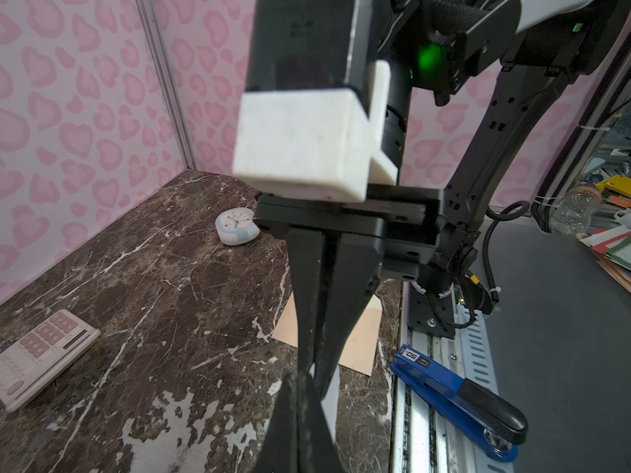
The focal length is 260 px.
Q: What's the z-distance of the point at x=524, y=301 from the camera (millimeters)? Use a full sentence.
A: The depth of the point at x=524, y=301 is 492 mm.
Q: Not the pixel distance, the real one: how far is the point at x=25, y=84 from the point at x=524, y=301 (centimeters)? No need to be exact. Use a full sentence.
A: The point at x=25, y=84 and the point at x=524, y=301 are 99 cm apart.
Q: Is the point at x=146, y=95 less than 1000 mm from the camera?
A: yes
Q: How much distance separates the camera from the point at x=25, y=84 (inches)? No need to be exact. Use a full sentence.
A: From where the picture was taken, the point at x=25, y=84 is about 18 in away.
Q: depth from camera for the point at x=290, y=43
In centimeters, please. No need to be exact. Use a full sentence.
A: The estimated depth of the point at x=290, y=43 from the camera is 6 cm.
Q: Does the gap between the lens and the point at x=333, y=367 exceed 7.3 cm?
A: yes
